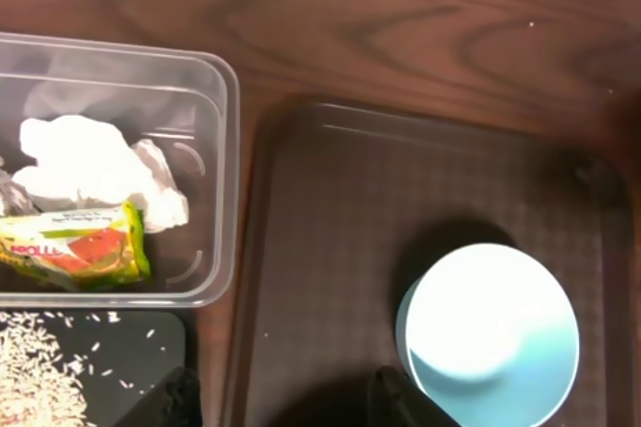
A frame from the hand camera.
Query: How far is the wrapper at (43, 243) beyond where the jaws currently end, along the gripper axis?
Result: approximately 160 mm
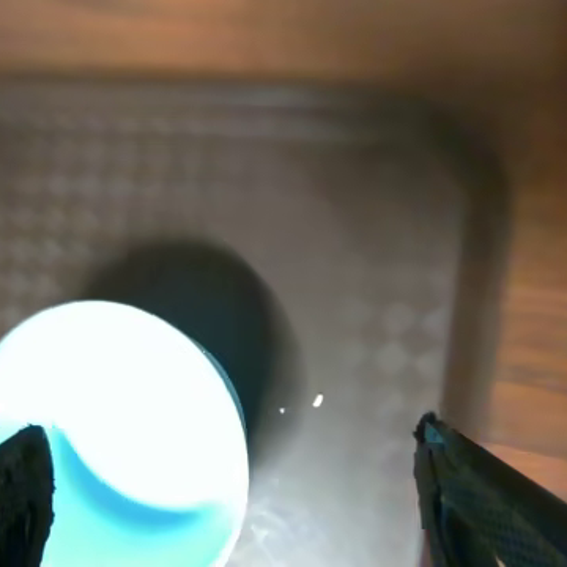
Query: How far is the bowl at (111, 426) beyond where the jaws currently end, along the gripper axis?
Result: approximately 116 mm
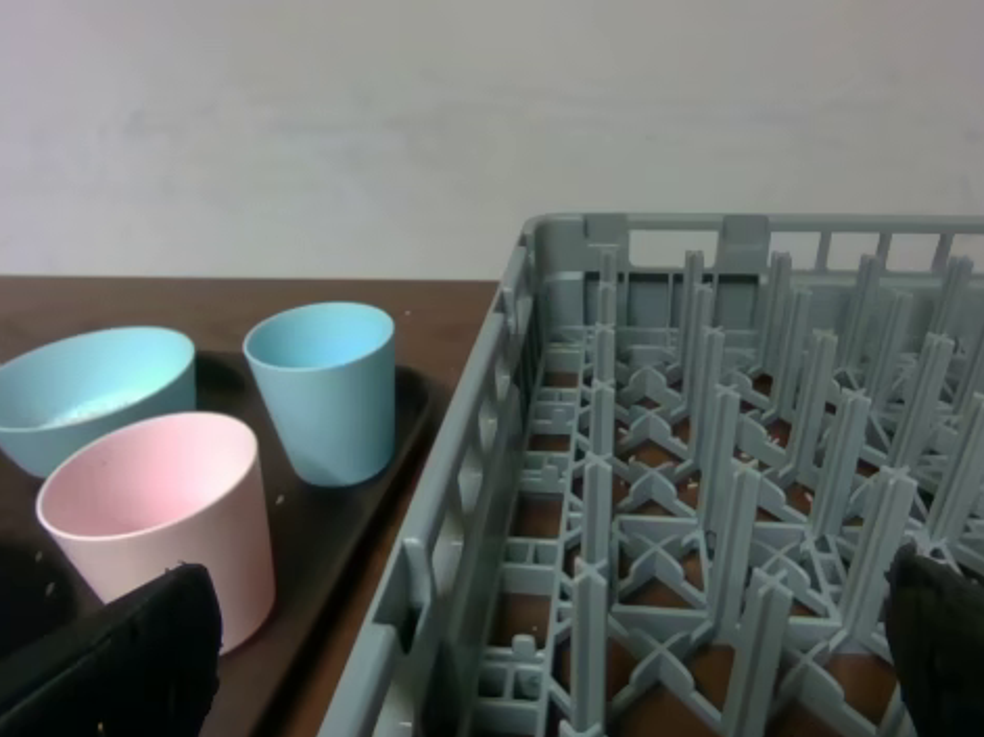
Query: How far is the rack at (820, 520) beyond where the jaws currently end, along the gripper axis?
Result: approximately 186 mm
